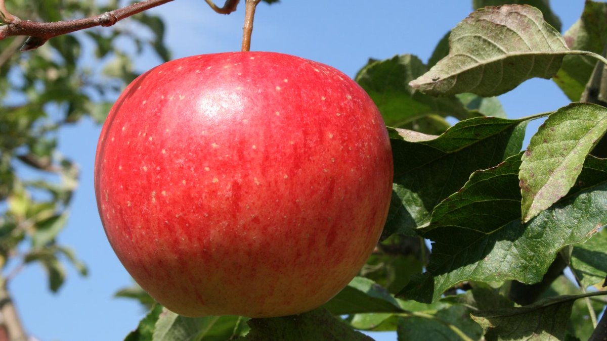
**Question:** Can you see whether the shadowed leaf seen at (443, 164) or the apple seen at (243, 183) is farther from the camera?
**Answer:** The shadowed leaf

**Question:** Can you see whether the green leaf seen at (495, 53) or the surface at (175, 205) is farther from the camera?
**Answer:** The green leaf seen at (495, 53)

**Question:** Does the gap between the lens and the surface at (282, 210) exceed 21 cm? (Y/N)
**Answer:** Y

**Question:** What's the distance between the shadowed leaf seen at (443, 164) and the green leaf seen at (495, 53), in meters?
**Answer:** 0.039 m

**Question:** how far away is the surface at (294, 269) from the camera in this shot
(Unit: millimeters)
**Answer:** 286 mm

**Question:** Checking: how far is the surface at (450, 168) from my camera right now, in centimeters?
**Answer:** 31.9 cm

